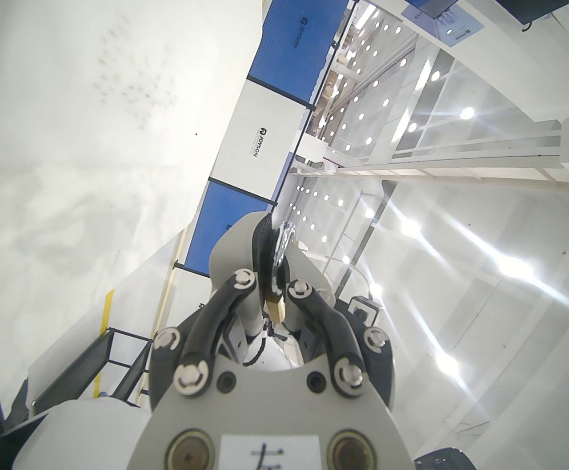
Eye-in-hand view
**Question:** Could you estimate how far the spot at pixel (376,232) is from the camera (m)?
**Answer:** That's 9.253m.

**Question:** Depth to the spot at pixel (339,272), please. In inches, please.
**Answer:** Estimated at 393.5in.

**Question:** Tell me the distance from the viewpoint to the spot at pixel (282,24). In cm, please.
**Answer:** Looks like 256.7cm.

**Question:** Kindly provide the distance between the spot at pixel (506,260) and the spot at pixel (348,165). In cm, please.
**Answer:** Around 659.7cm, point to point.

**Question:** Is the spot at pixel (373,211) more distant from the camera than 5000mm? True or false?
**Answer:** True.

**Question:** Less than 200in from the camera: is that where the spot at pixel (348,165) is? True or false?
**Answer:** False.

